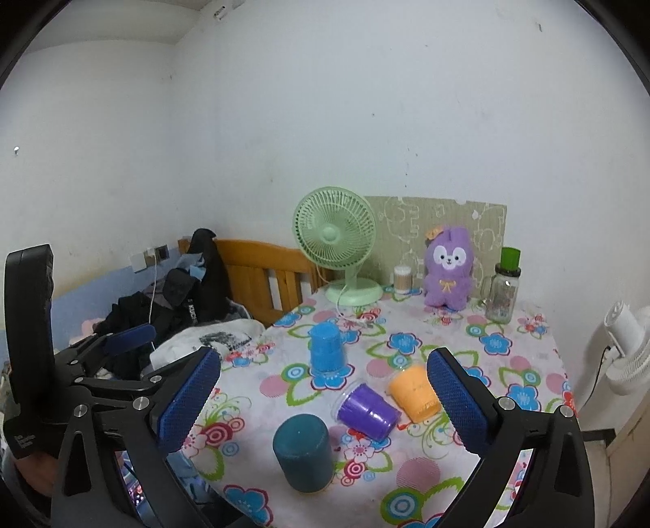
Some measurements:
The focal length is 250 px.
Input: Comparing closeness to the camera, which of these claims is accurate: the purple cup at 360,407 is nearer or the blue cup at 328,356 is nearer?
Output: the purple cup is nearer
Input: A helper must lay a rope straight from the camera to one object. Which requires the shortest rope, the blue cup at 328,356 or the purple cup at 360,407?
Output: the purple cup
